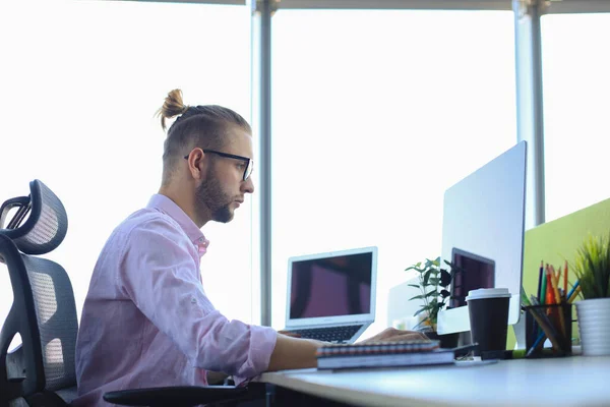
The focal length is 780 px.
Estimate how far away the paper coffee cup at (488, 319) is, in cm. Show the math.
Edge pixels: (481, 288), (483, 358)
Real span across the line of sight ≈ 14.2 cm
Apparent span = sqrt((483 - 481)^2 + (358 - 288)^2) = 70 px
Depth = focal length * real span / apparent span = 780 * 14.2 / 70 = 158.2 cm
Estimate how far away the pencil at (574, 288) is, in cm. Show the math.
Edge pixels: (579, 280), (567, 298)
Real span across the line of sight ≈ 4.2 cm
Apparent span = sqrt((579 - 567)^2 + (298 - 280)^2) = 22 px
Depth = focal length * real span / apparent span = 780 * 4.2 / 22 = 148.9 cm
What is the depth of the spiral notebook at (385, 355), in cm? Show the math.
Edge pixels: (316, 358), (454, 351)
Real span across the line of sight ≈ 20.0 cm
Apparent span = sqrt((454 - 316)^2 + (358 - 351)^2) = 138 px
Depth = focal length * real span / apparent span = 780 * 20.0 / 138 = 113.0 cm
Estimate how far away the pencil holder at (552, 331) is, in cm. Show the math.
Edge pixels: (556, 304), (556, 355)
Real span across the line of sight ≈ 9.6 cm
Apparent span = 355 - 304 = 51 px
Depth = focal length * real span / apparent span = 780 * 9.6 / 51 = 146.8 cm
